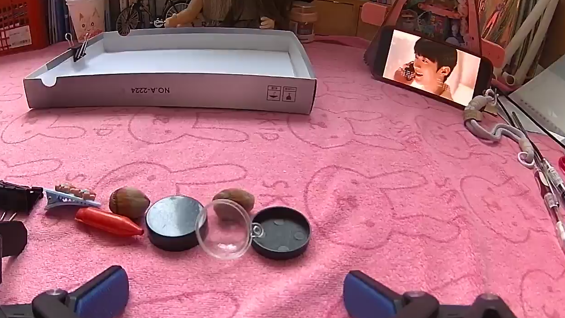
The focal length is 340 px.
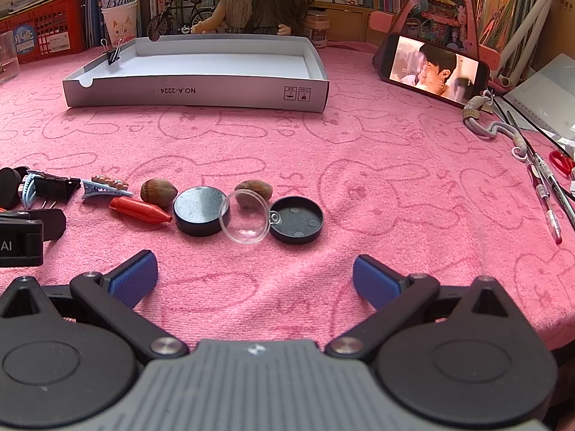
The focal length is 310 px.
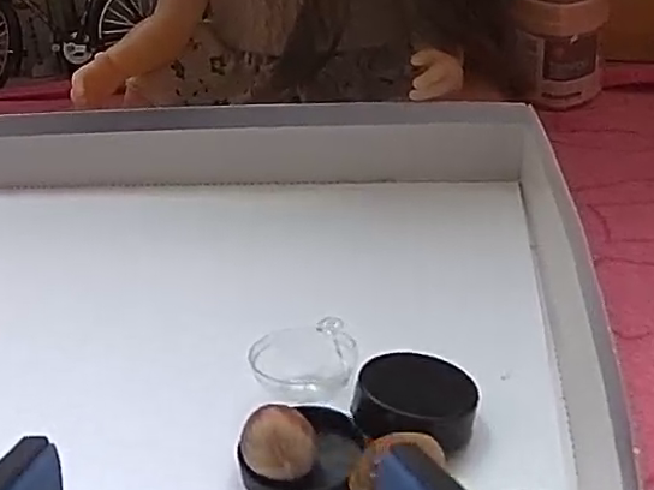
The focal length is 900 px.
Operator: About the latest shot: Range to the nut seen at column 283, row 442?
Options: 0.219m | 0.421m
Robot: 0.219m
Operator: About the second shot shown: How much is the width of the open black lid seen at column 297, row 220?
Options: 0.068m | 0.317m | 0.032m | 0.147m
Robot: 0.032m
